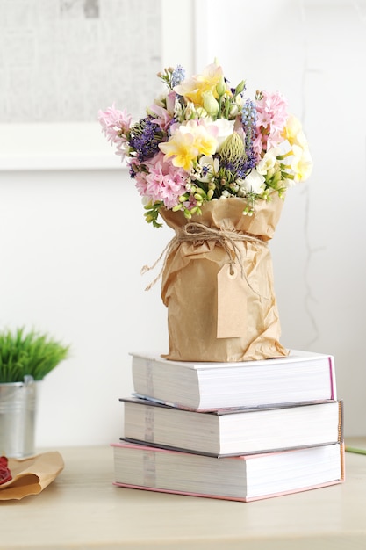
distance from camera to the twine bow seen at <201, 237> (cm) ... 136
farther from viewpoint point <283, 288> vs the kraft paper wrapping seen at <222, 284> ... point <283, 288>
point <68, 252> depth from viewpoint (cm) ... 172
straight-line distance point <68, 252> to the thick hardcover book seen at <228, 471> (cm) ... 54
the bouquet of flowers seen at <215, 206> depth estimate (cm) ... 134
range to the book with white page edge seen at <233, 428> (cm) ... 130
